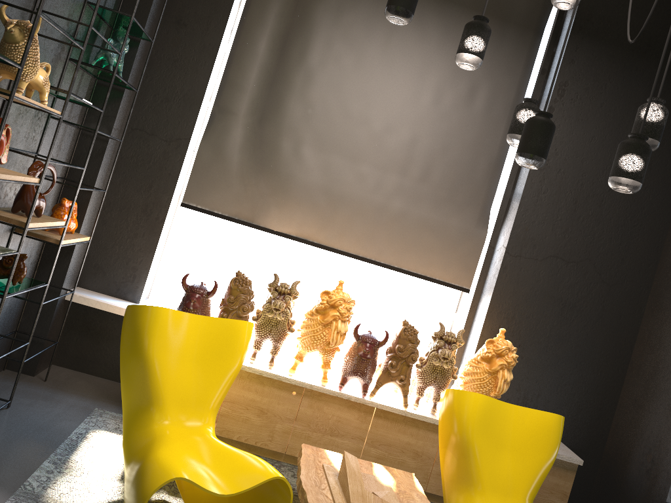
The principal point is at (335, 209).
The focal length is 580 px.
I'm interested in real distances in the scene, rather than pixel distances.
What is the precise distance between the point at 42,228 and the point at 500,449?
2.57m

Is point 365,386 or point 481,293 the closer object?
point 365,386

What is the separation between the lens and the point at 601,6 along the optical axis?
4111mm

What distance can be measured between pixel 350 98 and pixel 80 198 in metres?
1.95

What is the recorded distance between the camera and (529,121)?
2.37 metres

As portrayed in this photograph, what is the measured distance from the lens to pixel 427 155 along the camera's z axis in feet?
13.9

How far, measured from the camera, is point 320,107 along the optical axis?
4.15 metres

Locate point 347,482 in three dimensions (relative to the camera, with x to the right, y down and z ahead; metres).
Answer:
(0.06, 1.26, 2.67)

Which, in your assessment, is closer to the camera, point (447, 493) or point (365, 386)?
point (447, 493)

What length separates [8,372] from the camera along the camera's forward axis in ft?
12.0

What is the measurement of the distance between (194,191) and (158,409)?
1785mm

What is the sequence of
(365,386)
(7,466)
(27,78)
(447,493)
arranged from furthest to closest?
(365,386) → (447,493) → (7,466) → (27,78)

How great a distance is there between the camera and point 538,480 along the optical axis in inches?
115

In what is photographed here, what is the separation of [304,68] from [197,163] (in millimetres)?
1014

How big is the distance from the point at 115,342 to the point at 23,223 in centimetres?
157

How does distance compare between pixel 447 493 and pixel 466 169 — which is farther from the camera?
pixel 466 169

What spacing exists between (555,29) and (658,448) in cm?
294

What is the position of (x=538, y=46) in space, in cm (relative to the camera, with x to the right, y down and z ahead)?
(152, -122, 434)

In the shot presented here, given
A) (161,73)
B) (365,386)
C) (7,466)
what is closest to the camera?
(7,466)

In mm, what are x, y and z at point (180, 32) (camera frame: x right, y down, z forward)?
(-1091, -1247, 4078)

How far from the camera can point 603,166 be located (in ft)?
13.5

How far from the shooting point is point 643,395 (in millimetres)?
3893

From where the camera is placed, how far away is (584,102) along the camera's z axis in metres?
4.10
